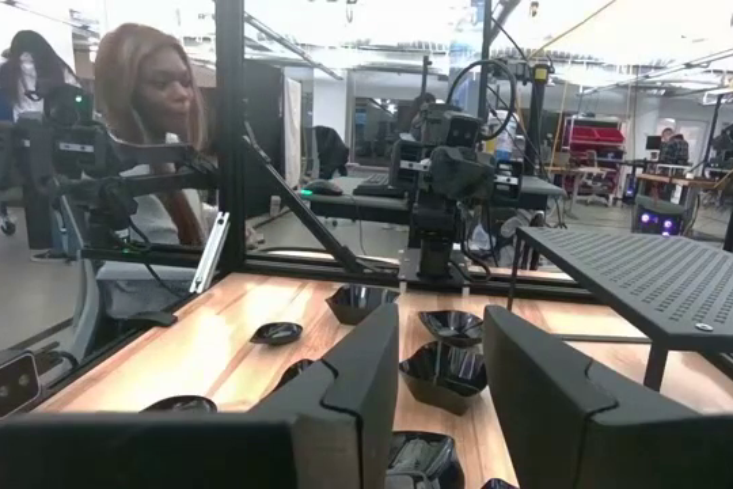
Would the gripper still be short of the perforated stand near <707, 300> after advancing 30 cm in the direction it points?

no

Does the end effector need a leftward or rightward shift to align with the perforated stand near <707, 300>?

right

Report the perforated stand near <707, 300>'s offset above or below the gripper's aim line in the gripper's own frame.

down: 0.108 m

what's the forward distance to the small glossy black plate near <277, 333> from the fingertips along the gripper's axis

0.345 m

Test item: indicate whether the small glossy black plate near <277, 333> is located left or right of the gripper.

left

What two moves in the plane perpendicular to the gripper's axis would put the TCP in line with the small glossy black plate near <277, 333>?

left: 0.152 m, then down: 0.217 m

